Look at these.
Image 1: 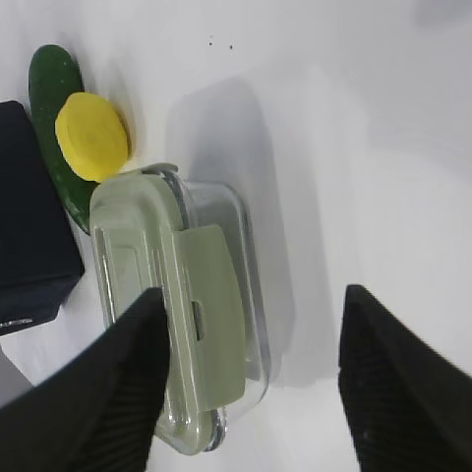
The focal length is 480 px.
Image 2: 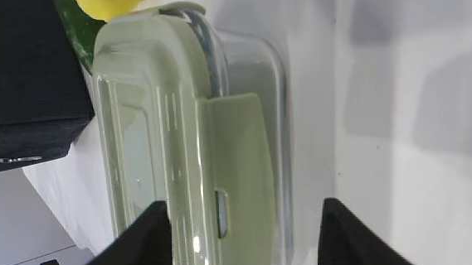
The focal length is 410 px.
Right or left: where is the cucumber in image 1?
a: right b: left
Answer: b: left
